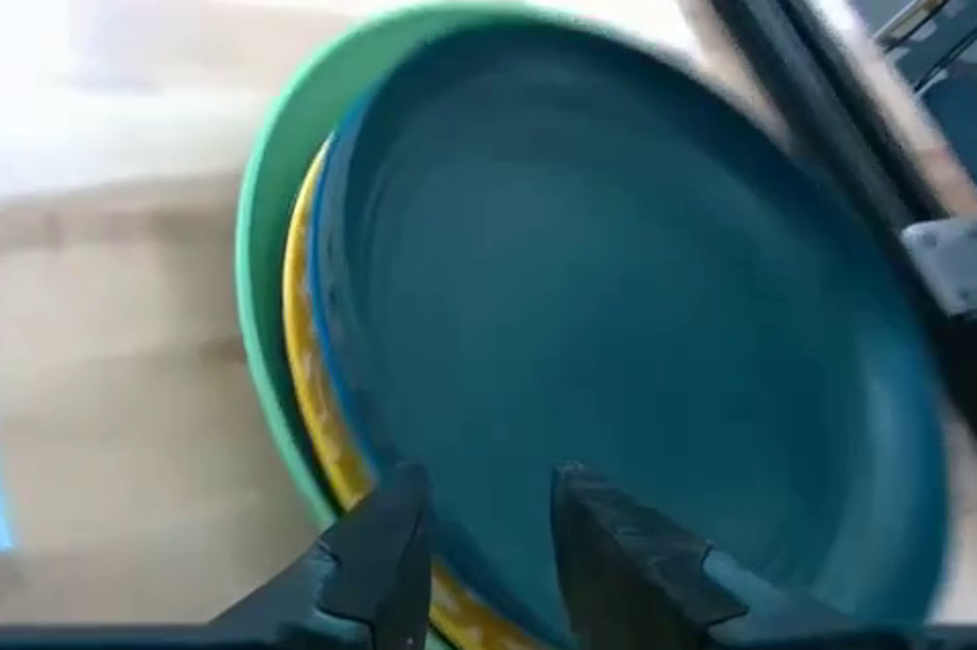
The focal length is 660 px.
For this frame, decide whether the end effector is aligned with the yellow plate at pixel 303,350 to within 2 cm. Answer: no
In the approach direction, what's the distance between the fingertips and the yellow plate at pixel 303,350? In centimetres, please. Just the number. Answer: 4.0
